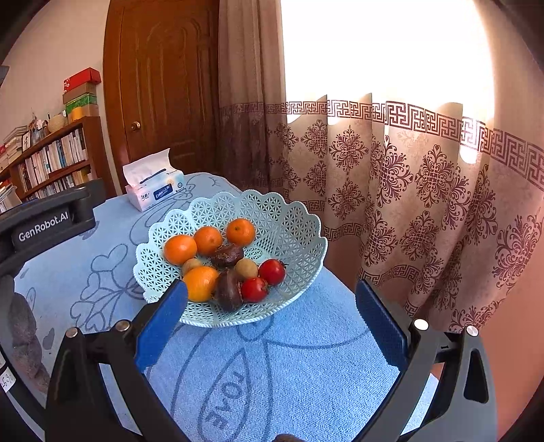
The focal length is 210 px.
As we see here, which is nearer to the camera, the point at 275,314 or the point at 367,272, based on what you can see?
the point at 275,314

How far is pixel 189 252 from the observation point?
0.234 m

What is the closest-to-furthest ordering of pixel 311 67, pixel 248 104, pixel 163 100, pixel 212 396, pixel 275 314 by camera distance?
pixel 212 396
pixel 275 314
pixel 311 67
pixel 248 104
pixel 163 100

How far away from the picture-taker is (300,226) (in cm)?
26.5

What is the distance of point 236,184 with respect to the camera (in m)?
1.135

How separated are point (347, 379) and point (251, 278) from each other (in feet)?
0.452

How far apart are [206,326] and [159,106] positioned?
1.421 metres

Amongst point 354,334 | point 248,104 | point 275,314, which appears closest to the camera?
point 354,334

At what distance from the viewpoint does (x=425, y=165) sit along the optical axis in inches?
13.46

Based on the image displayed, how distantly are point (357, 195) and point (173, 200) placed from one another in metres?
0.542

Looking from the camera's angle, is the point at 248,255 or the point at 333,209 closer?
the point at 248,255

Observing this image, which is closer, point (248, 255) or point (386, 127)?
point (248, 255)

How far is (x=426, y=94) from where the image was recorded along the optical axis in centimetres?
26.0

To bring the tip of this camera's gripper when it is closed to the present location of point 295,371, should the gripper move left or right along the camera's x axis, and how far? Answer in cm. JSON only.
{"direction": "right", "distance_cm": 2.1}

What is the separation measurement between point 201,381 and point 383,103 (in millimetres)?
572

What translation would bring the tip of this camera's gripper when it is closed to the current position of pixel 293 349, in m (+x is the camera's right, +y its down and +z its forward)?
(0.021, 0.077, 0.033)

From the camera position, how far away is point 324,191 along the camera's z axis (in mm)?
828

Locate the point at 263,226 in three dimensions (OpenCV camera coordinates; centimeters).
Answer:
(-0.9, 0.5, 30.1)

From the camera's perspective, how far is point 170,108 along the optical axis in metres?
1.112

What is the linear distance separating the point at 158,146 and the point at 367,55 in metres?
1.295

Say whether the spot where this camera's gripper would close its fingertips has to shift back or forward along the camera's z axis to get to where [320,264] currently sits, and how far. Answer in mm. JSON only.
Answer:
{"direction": "forward", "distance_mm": 50}

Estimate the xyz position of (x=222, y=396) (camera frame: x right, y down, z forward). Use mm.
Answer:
(-39, 143, 123)

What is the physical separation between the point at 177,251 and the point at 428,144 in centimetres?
48.8

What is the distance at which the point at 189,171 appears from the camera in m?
1.354

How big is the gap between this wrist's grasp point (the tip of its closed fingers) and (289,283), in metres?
0.093

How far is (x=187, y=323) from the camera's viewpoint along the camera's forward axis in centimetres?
13.6

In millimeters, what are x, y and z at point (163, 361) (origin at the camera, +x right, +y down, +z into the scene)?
(-100, 132, 146)
